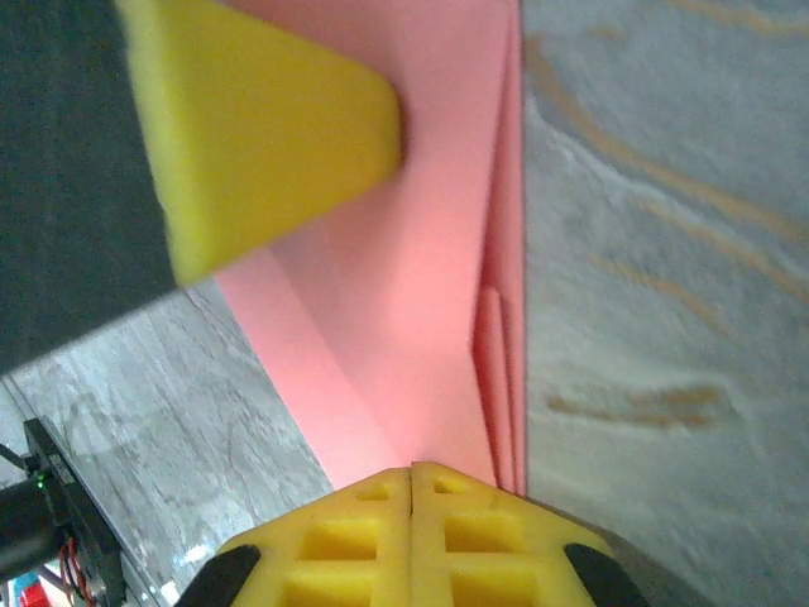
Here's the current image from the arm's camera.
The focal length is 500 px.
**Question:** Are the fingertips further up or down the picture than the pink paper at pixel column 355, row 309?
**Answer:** down

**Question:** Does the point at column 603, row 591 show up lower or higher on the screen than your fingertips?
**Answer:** lower

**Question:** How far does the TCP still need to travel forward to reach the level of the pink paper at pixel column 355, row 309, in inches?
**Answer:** 0.8 inches

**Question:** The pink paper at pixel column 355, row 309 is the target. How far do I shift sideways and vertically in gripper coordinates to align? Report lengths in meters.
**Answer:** 0.011 meters to the left / 0.029 meters up

